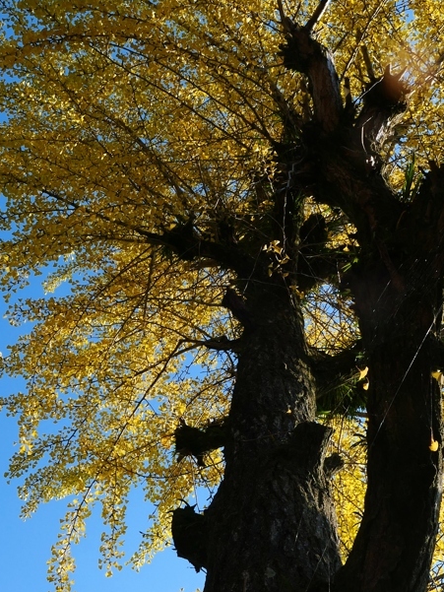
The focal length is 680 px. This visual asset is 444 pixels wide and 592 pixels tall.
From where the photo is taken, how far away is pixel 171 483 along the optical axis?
154 inches

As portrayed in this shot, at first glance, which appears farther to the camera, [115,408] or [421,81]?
[115,408]

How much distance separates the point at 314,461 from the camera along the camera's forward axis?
8.06 feet

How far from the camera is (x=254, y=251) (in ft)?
12.4

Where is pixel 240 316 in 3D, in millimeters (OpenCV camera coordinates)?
(95, 106, 3469)

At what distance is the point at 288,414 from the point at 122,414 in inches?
78.1

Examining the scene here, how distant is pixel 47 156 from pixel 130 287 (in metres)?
0.81

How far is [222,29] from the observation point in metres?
3.55

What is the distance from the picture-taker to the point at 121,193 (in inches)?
124

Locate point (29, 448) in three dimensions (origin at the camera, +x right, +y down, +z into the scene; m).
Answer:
(-1.14, 0.90, 4.00)

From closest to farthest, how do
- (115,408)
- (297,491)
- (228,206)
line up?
1. (297,491)
2. (228,206)
3. (115,408)

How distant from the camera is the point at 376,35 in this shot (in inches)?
154

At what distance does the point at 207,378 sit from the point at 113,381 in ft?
2.04

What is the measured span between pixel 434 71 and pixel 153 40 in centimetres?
147

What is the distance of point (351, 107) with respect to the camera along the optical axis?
3.24m

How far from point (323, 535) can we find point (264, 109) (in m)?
2.43

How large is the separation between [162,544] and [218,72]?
3.09m

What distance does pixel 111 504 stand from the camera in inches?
150

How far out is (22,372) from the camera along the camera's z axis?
12.2ft

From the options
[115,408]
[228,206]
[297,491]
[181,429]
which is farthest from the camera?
[115,408]

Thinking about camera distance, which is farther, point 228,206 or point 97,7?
point 228,206

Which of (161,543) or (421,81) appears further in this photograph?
(161,543)

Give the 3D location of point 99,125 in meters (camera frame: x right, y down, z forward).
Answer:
(-0.64, -0.89, 3.56)
